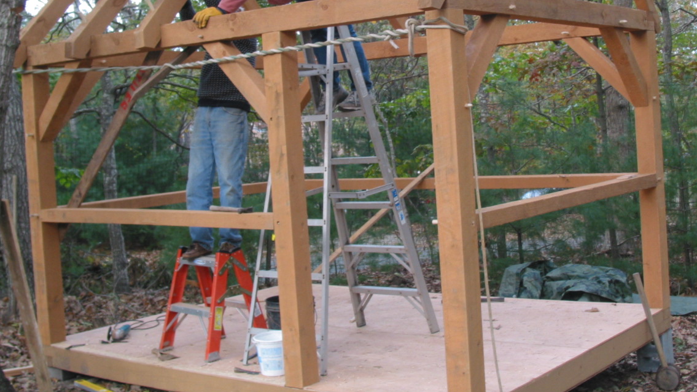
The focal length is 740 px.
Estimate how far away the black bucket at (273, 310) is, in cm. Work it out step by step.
Edge pixels: (271, 295), (274, 330)
Real span: about 20.0 cm
Apparent span = sqrt((274 - 271)^2 + (330 - 295)^2) = 35 px
Distance = focal length * real span / apparent span = 740 * 20.0 / 35 = 422.9 cm
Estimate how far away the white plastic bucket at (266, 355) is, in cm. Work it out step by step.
Edge pixels: (266, 329), (268, 376)
Real span: about 24.1 cm
Apparent span = sqrt((268 - 266)^2 + (376 - 329)^2) = 47 px
Distance = focal length * real span / apparent span = 740 * 24.1 / 47 = 379.4 cm
